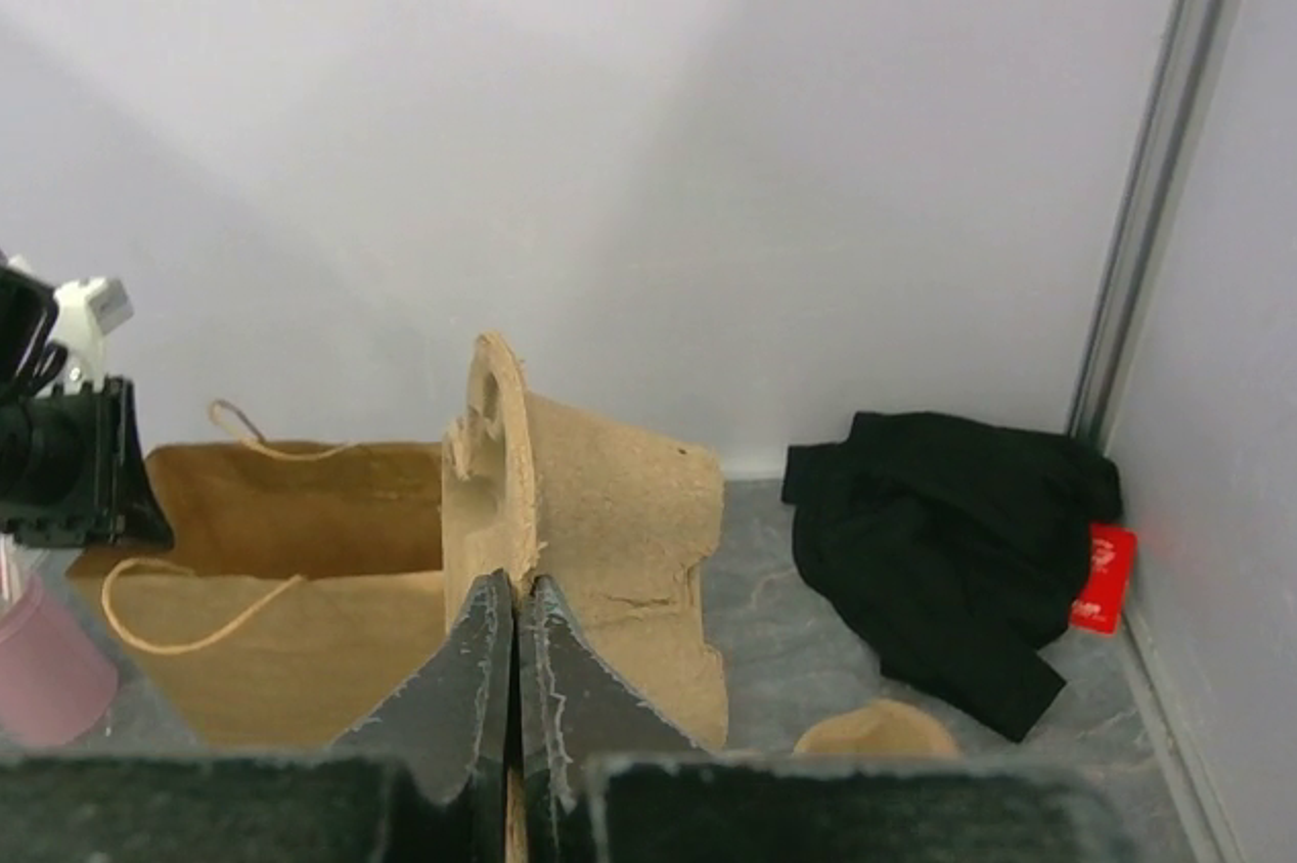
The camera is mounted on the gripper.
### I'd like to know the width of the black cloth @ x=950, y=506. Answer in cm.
I'd say 26 cm.

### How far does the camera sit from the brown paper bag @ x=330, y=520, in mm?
Somewhere near 606 mm.

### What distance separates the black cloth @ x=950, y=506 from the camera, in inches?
That's 29 in.

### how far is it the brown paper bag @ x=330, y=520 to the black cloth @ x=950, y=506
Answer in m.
The distance is about 0.50 m.

